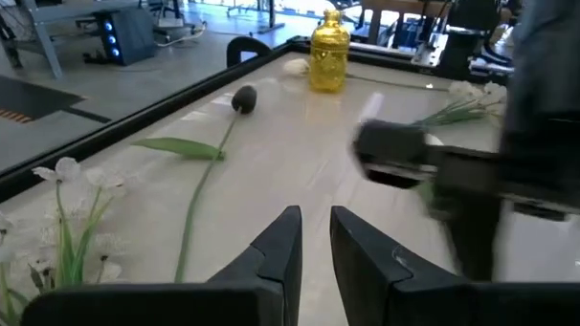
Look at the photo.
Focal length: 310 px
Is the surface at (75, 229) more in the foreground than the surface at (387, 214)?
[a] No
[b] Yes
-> [b]
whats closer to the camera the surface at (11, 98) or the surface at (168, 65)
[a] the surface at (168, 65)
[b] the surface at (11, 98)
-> [b]
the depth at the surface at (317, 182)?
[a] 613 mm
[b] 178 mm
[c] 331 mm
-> [c]
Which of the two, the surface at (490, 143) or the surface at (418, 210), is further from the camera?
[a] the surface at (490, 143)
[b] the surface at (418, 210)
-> [a]
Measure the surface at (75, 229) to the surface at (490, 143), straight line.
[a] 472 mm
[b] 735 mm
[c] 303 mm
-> [a]
